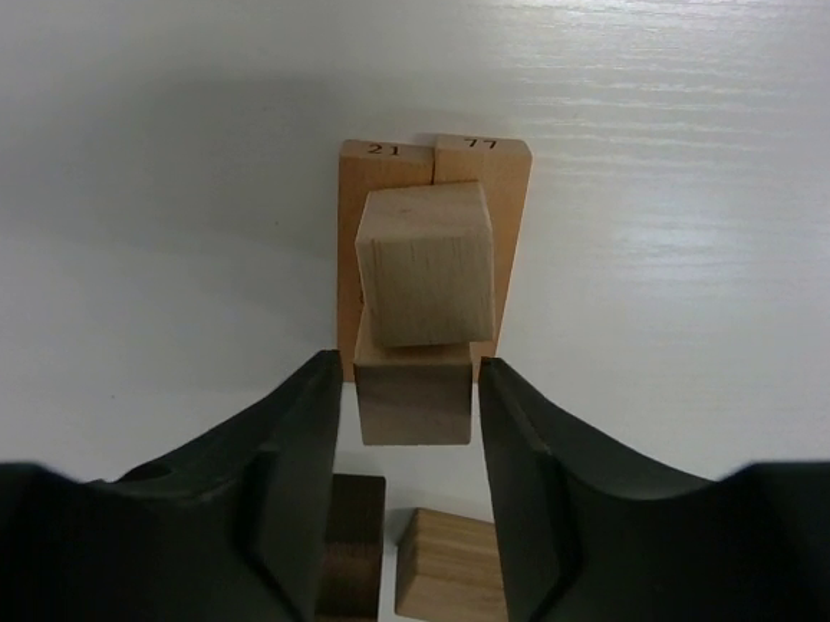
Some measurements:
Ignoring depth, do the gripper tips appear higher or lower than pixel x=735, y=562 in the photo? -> higher
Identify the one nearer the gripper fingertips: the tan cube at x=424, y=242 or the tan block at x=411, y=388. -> tan block
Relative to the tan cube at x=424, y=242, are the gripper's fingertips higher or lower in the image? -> lower
